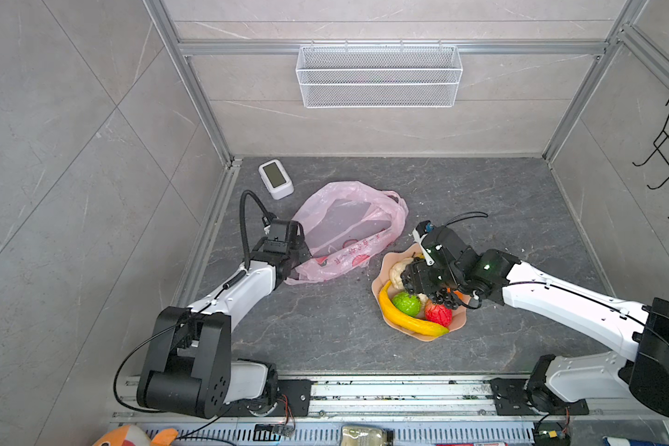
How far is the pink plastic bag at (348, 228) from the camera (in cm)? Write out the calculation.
Actual size: about 26.4 cm
Endpoints: (343, 275), (353, 182)
Size in pixels = sqrt((353 - 343)^2 + (275 - 182)^2) = 94 px
Focal length: about 340 px
Depth = focal length * actual size / size in pixels = 340 * 26.4 / 94 = 95.5 cm
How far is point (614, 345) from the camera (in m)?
0.45
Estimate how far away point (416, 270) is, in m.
0.71
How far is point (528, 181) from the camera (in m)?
1.17
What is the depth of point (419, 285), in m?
0.71
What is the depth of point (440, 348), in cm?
82.1
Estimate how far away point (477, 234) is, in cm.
102.5
